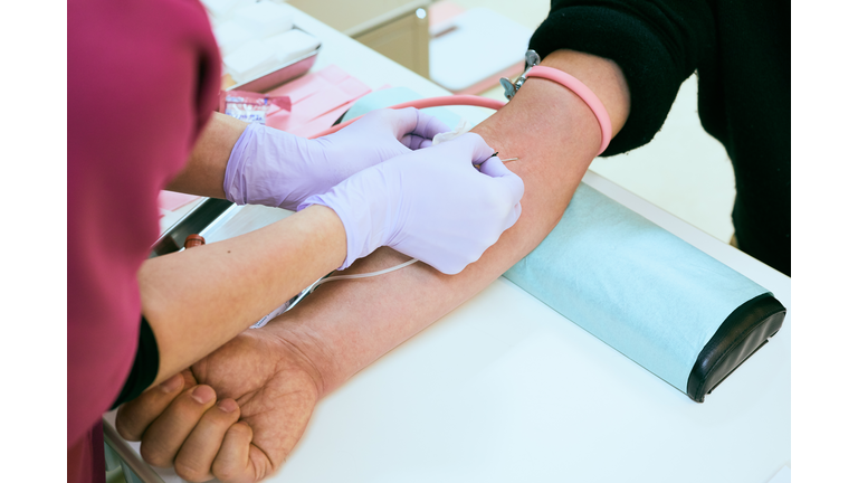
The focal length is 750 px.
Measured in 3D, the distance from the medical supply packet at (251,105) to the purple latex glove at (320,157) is 6.6 inches.
